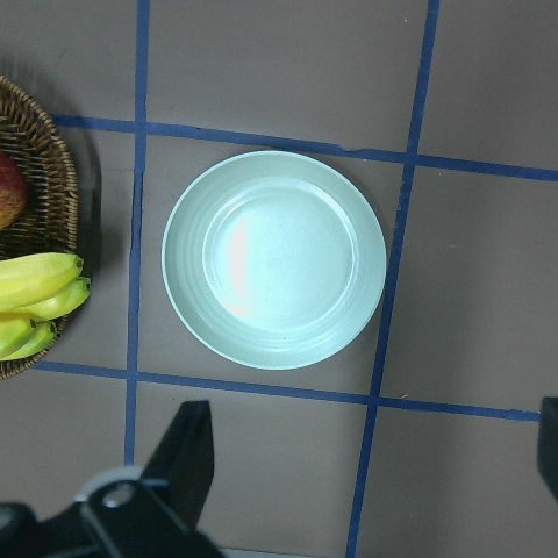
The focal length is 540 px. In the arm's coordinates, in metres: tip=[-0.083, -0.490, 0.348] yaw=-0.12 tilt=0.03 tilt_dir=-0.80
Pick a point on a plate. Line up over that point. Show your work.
Plate: pixel (273, 247)
Where the gripper would land: (347, 236)
Gap right in the picture ≈ -0.067 m
Gap up in the picture ≈ -0.008 m
Picture right, in the arm's axes = (cos(yaw), sin(yaw)) = (cos(-0.12), sin(-0.12)) = (0.993, -0.120)
Picture up, in the arm's axes = (-sin(yaw), cos(yaw)) = (0.120, 0.993)
Move = gap right × picture right + gap up × picture up = -0.067 × (0.993, -0.120) + (-0.008) × (0.120, 0.993) = (-0.067, 0.000) m
Goal = tip + move = (-0.083, -0.490) + (-0.067, 0.000) = (-0.150, -0.490) m
Distance to move = √((-0.067)² + 0.000²) = 0.067 m
Lined up before the move (within 0.02 m)? 0.067 ≥ 0.02, so no
